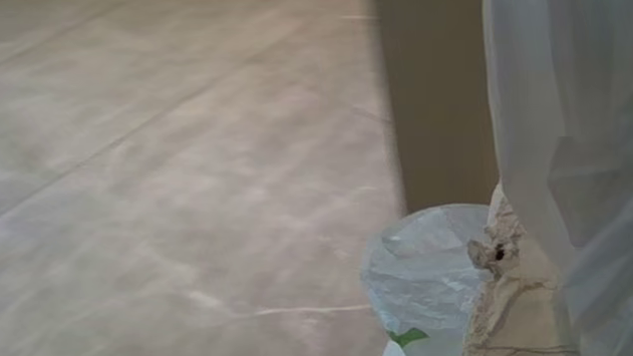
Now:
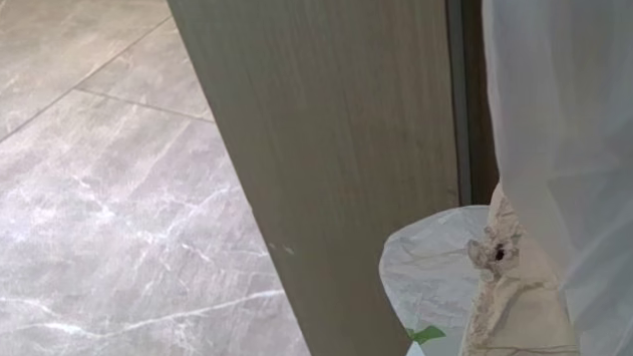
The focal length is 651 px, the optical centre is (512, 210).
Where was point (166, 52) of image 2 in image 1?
[334, 37]
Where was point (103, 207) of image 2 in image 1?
[257, 184]
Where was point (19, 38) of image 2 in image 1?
[210, 5]
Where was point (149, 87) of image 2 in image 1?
[316, 70]
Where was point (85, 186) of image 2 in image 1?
[245, 160]
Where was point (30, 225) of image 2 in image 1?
[191, 190]
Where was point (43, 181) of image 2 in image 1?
[209, 148]
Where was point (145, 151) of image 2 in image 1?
[303, 135]
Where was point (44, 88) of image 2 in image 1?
[224, 57]
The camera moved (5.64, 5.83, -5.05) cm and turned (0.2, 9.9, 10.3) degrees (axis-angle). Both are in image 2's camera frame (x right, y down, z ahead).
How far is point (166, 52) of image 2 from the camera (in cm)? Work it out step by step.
Match in image 1: (334, 37)
Lens distortion: small
With the camera's turn undone = (334, 37) rotated by (-0.2, -9.9, -10.3) degrees = (176, 75)
Shift in y = 75 − 52 = 23 px
Pixels from centre = 75 − 210 = -135 px
Depth = (focal length × move down − pixels from centre × move ahead) ÷ shift = (651 × 5.83 − (-135) × (-5.05)) ÷ 23 = (3795.33 − 681.75) ÷ 23 = 3113.58 ÷ 23 = 135.4 cm
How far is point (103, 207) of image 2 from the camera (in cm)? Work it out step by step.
Match in image 1: (257, 184)
Lens distortion: small
With the camera's turn undone = (257, 184) rotated by (-0.2, -9.9, -10.3) degrees = (117, 245)
Shift in y = 245 − 207 = 38 px
Pixels from centre = 245 − 210 = 35 px
Depth = (focal length × move down − pixels from centre × move ahead) ÷ shift = (651 × 5.83 − 35 × (-5.05)) ÷ 38 = (3795.33 − (-176.75)) ÷ 38 = 3972.08 ÷ 38 = 104.5 cm
